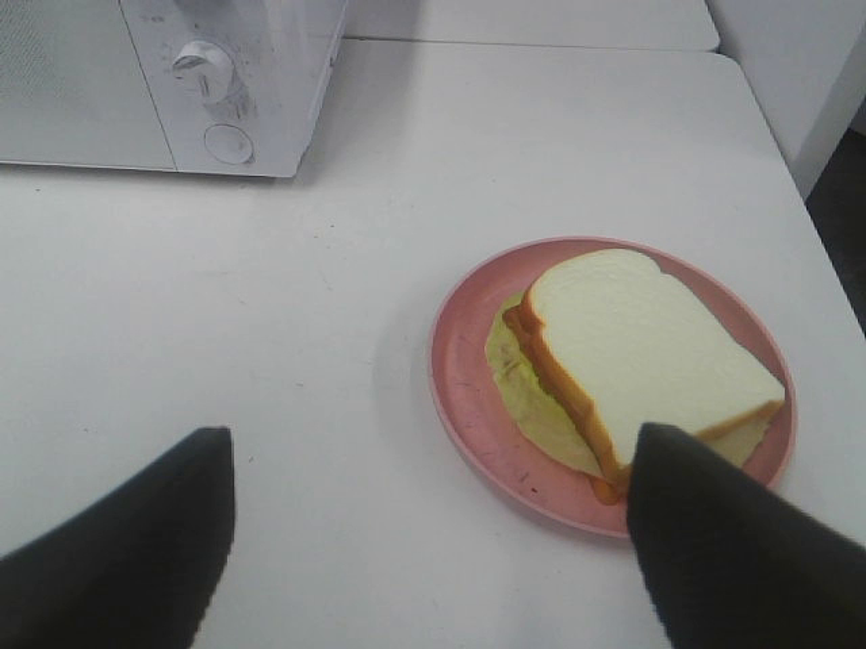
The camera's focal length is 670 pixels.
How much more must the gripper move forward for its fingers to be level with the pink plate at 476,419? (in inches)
~9.6 in
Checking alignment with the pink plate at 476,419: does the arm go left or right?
right
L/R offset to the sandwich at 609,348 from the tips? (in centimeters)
10.3 cm to the right
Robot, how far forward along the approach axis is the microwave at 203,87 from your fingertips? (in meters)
~0.370 m
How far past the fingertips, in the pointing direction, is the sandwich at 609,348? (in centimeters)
~23.9 cm
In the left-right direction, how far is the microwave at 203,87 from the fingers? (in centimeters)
14.3 cm to the left
